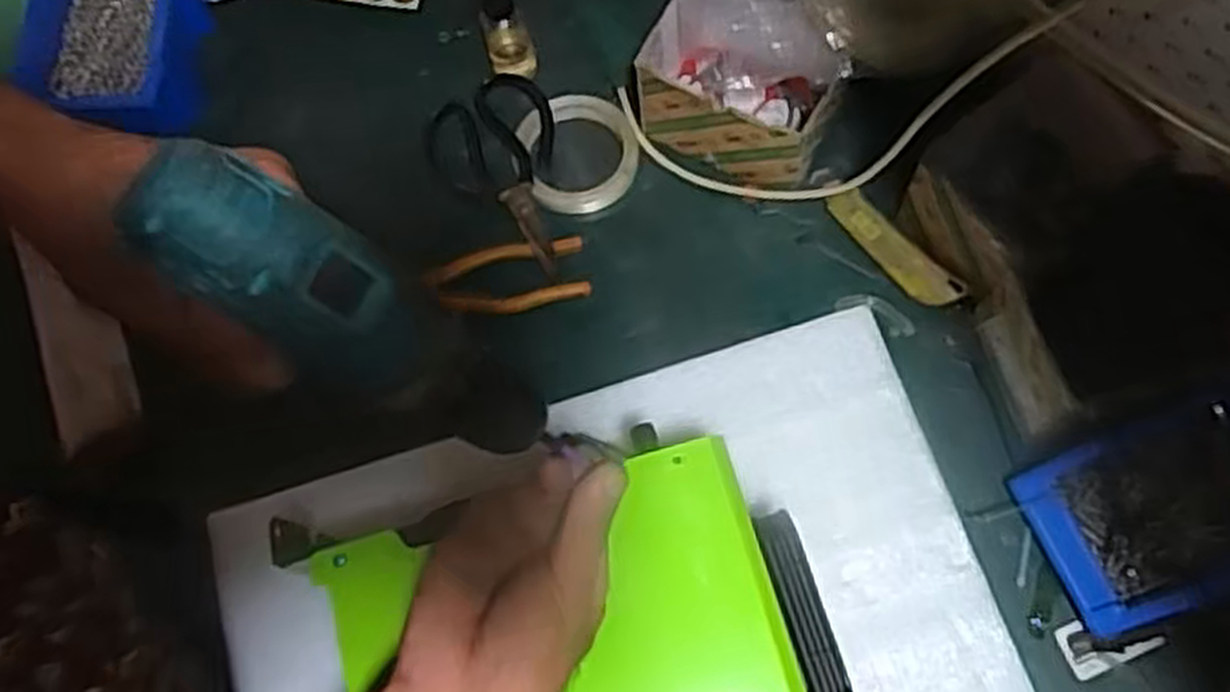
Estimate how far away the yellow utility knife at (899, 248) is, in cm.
74.6
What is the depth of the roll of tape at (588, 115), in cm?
78.5
